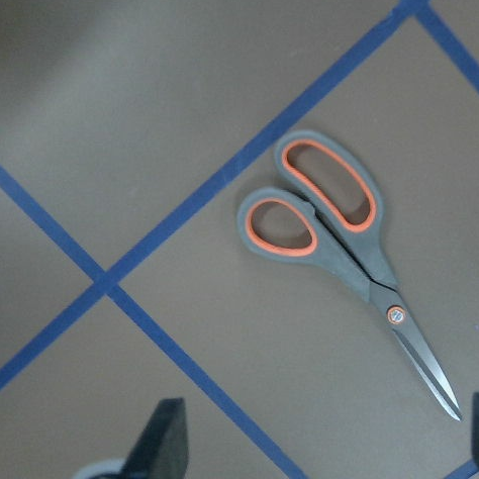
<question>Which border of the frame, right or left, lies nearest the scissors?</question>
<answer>Right</answer>
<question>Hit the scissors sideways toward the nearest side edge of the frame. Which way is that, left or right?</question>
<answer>Right</answer>
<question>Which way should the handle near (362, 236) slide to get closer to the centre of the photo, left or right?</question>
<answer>Left</answer>
